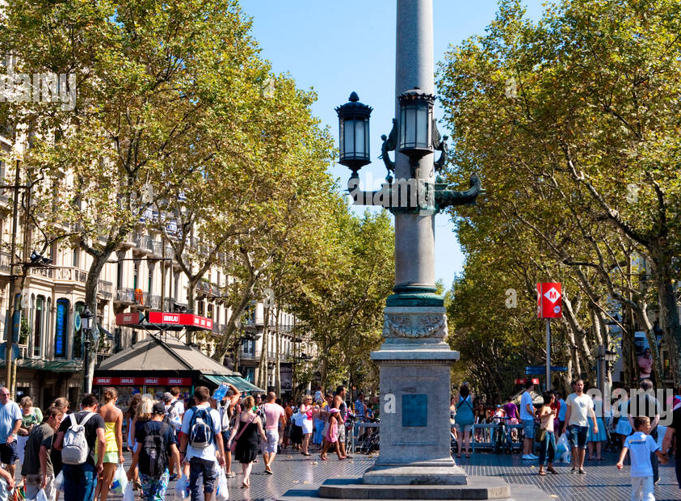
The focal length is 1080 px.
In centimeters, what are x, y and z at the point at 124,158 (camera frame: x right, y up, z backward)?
(-675, 286, -3397)

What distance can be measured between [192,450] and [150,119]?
1938 cm

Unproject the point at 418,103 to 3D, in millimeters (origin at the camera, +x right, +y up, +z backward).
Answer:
(1021, 1911, -13991)

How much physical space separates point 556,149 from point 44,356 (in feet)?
91.0

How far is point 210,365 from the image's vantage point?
98.4ft

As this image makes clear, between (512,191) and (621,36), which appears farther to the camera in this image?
(512,191)

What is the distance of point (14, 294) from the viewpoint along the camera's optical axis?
3845cm

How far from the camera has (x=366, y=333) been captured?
73919 millimetres

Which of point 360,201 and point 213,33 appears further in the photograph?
point 213,33

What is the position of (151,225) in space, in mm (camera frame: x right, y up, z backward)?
(-6311, 855, -36389)

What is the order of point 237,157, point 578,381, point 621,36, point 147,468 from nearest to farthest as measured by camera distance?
point 147,468 → point 578,381 → point 621,36 → point 237,157

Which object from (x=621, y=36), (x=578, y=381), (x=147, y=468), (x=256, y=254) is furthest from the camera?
(x=256, y=254)

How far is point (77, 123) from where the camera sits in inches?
1245

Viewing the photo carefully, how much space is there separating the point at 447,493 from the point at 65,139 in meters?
20.0

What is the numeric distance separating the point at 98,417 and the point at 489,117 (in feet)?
76.3

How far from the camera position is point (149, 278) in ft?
208

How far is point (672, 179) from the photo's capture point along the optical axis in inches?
1086

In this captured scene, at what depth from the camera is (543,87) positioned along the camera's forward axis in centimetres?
3121

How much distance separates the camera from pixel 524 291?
55223 millimetres

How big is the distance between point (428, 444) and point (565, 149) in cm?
1946

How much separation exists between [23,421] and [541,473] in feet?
33.6

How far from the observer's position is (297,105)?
40.7 metres

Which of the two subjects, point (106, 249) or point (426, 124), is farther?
point (106, 249)
